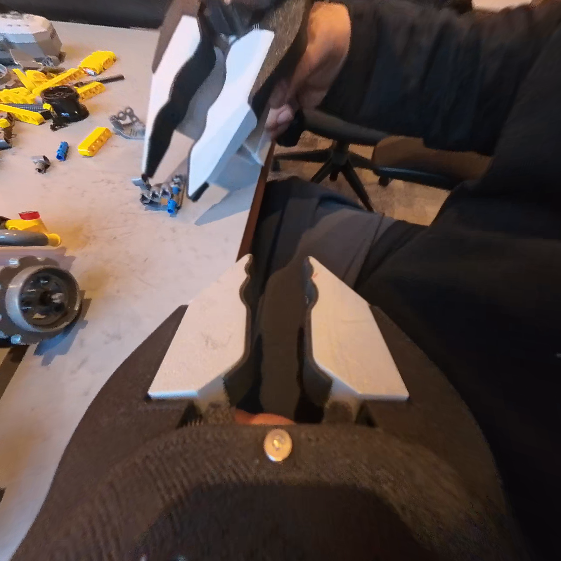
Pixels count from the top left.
If you measured straight from the spot at pixel (462, 75) to the dark-clothed lap at (334, 230) with a ruler, what would you get (cm)? -> 16.8
Is it the spot at pixel (540, 22) or the spot at pixel (322, 24) that's farther from the camera? -> spot at pixel (540, 22)
What distance is the spot at pixel (402, 129) from the camera at (cm)? -> 24.1
